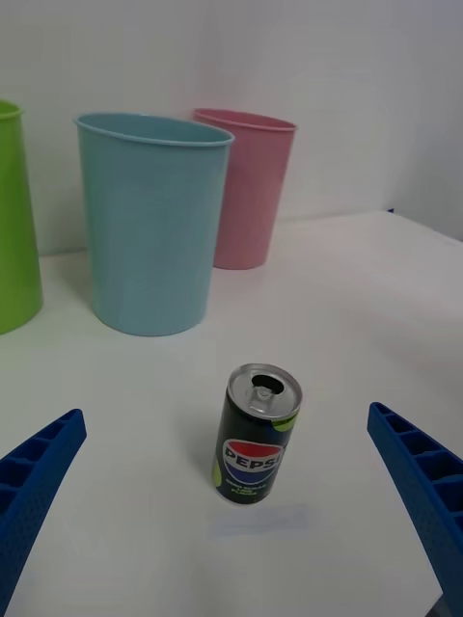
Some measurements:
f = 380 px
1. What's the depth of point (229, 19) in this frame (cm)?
55.7 centimeters.
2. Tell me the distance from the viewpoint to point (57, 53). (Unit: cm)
46.7 centimeters.
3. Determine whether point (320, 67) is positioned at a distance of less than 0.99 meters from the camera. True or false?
True.
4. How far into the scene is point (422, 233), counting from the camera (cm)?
93.5 centimeters.
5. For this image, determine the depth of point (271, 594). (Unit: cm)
24.5 centimeters.
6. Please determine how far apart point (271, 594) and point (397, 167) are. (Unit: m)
1.003 meters.
